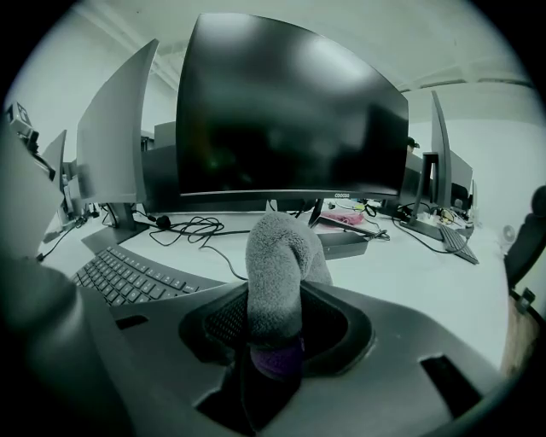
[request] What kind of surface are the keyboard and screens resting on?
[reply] They are on a white desk.
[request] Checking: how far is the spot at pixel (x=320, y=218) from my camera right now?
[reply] 34.9cm
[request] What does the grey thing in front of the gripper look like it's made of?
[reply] It looks like a soft, fuzzy fabric.
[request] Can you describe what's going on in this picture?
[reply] A wide, rounded view shows a workspace with several computer monitors, a dark keyboard and tangled black cables. In the foreground, a soft grey item with a purple part stands up at the middle of a dark gripper. A small pink item lies near the base of the central screen, and part of a dark chair shows at the right edge.
